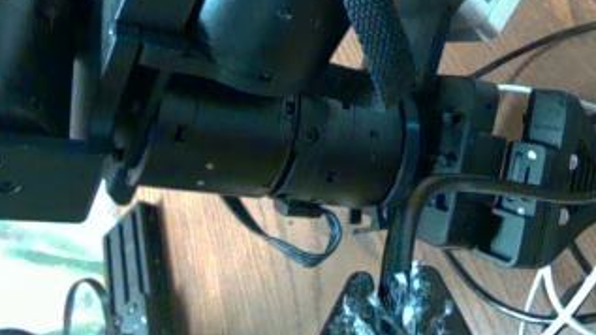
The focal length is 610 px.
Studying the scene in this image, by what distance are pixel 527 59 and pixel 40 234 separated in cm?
97.8

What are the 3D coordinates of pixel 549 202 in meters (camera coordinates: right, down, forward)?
(0.090, 0.013, 0.208)

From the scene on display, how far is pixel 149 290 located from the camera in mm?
541

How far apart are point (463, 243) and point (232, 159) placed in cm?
9.2

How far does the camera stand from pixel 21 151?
0.165 meters

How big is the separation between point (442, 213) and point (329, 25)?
0.297 feet

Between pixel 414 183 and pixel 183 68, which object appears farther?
pixel 414 183

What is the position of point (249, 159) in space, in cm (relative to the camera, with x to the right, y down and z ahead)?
(-1.5, -0.3, 20.4)

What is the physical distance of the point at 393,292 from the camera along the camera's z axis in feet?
0.288

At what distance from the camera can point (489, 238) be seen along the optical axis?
22.9cm

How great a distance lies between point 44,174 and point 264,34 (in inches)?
2.71

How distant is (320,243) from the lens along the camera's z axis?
0.446m

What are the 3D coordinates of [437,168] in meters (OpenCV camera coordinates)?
(0.053, 0.000, 0.228)

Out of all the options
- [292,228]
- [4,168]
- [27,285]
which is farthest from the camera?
[27,285]

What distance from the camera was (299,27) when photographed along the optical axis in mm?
166

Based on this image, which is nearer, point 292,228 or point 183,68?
point 183,68

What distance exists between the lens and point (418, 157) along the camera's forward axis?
0.231 metres

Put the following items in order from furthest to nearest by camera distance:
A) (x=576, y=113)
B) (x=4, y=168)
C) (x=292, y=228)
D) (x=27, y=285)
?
(x=27, y=285) > (x=292, y=228) > (x=576, y=113) > (x=4, y=168)

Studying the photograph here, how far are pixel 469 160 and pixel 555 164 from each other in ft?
0.102

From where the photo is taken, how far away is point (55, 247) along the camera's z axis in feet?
3.839

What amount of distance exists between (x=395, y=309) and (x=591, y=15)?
33.2cm

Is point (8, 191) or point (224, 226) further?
point (224, 226)

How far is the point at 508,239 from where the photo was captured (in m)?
0.221
